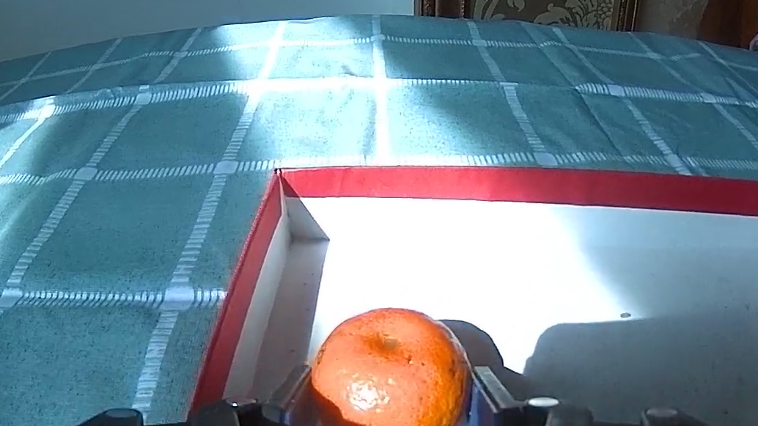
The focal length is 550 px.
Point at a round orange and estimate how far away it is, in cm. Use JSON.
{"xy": [390, 374], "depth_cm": 12.9}
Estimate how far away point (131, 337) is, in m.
0.19
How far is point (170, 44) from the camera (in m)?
0.47
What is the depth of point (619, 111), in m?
0.36
